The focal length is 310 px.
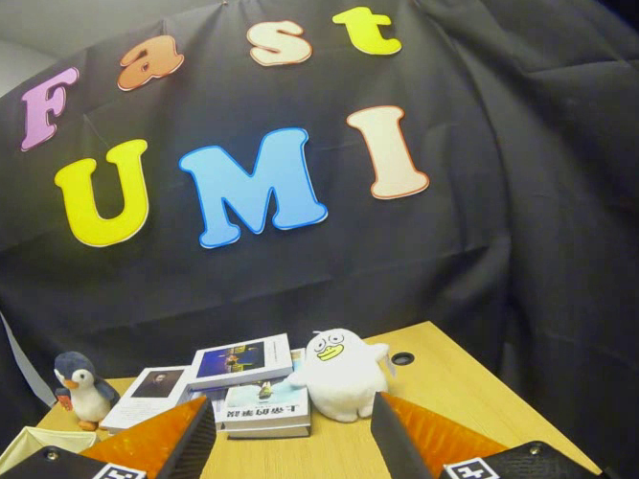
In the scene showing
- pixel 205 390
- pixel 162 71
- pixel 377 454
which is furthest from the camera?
pixel 162 71

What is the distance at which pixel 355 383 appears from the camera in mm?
474

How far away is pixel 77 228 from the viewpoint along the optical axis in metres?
0.78

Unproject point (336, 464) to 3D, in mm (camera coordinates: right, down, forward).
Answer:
(38, 408, 381)

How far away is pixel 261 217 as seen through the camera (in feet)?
2.76

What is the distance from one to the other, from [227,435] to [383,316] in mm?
578

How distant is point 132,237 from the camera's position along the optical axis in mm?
806

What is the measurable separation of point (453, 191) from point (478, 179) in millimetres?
91

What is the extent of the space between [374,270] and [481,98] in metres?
0.71

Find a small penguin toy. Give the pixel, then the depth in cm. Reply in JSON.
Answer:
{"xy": [81, 390], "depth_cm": 47.5}

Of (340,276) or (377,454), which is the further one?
(340,276)

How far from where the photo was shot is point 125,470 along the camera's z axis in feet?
0.17

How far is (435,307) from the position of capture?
880 mm

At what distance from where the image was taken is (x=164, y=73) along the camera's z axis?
2.540 feet

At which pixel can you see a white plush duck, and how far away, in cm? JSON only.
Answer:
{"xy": [343, 372], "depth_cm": 48.7}

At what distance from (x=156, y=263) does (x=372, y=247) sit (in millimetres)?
620

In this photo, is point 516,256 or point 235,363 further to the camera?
point 516,256

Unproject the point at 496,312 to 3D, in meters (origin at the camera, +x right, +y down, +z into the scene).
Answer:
(0.565, 0.242, 0.856)

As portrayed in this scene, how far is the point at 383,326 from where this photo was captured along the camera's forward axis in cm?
89.2
